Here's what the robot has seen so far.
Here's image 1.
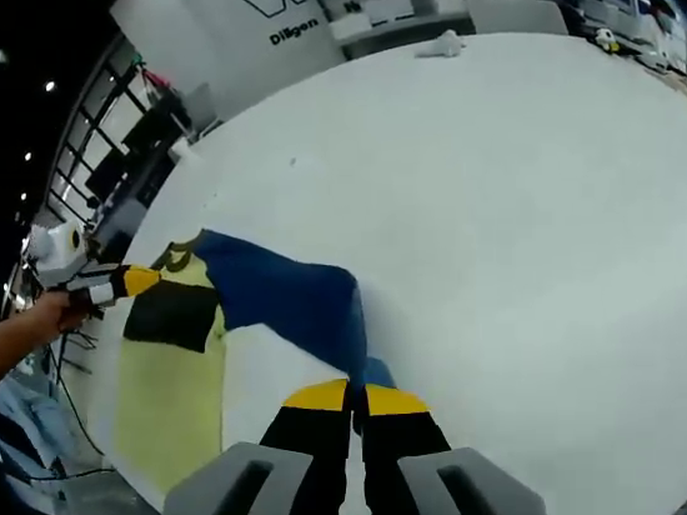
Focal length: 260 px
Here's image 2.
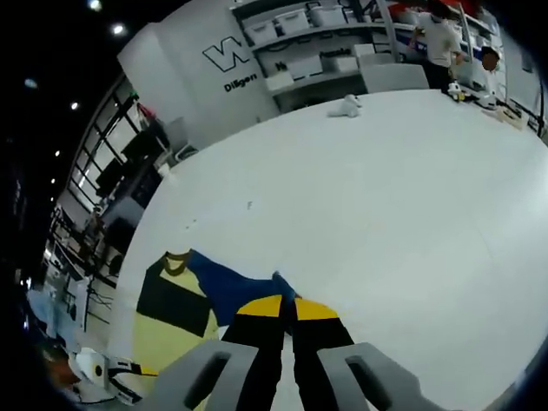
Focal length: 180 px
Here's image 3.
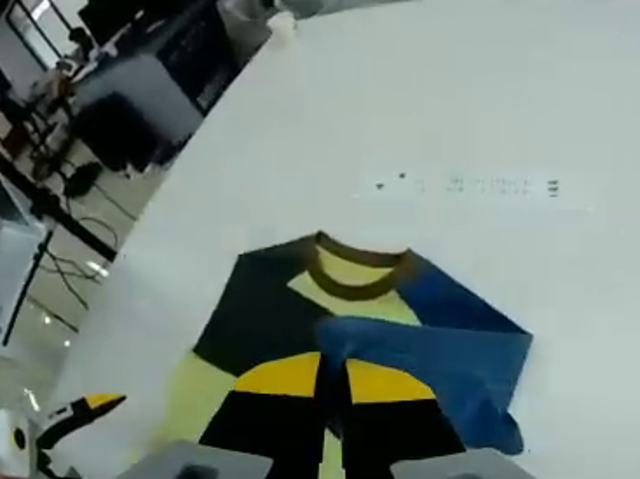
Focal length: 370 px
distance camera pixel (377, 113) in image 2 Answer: 56.0 centimetres
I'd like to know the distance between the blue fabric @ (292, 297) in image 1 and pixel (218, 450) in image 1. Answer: 19.8 centimetres
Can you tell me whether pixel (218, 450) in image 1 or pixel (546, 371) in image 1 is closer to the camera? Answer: pixel (546, 371) in image 1
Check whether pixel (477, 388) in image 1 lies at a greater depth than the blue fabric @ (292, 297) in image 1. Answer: no
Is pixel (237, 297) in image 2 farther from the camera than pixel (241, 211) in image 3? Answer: no
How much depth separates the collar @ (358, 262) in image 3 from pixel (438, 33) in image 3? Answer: 20.4 centimetres
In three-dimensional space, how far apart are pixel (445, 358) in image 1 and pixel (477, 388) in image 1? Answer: 3.6 centimetres
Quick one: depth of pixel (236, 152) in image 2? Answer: 74.9 centimetres
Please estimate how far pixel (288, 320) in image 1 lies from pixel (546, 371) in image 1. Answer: 24.3 centimetres
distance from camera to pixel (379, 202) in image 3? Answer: 47.3 centimetres
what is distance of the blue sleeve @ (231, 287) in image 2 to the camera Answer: 33.0 centimetres
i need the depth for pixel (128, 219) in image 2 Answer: 191.6 centimetres
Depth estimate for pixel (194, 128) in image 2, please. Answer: 231.5 centimetres
